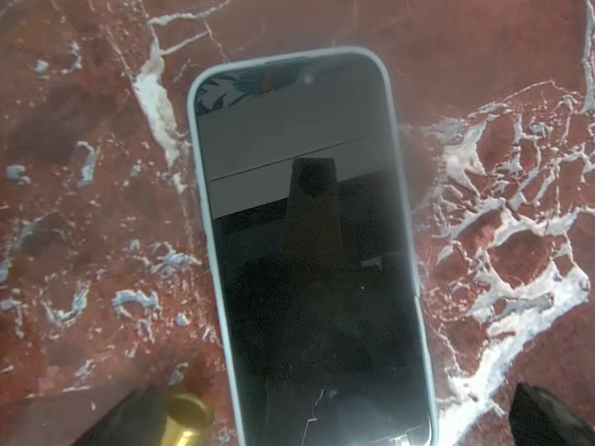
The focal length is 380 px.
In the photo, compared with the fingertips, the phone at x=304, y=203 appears higher.
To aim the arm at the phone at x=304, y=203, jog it 1 centimeter left and 2 centimeters up.
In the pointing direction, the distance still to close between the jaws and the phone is 6 centimeters.
